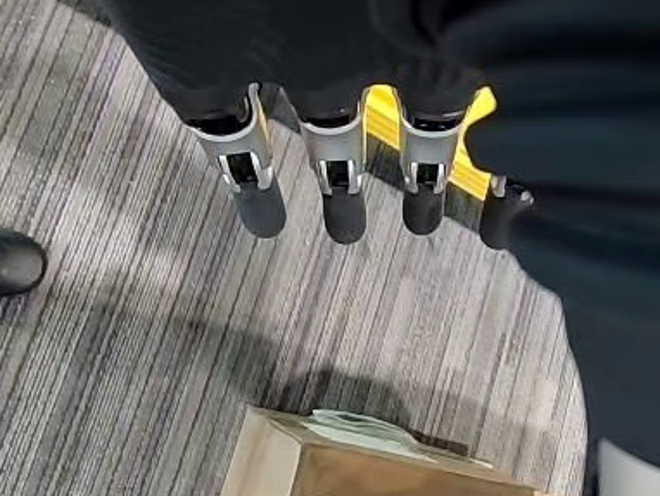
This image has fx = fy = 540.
From the viewpoint of this photo, pixel (177, 344) is 597 mm away.
From the viewpoint of this photo, pixel (629, 493) is 60 mm away.
From the viewpoint of this photo, pixel (180, 263) is 609 mm away.
From the viewpoint of this photo, pixel (227, 99) is 117 mm away.
From the viewpoint of this photo, pixel (25, 348) is 547 mm away.
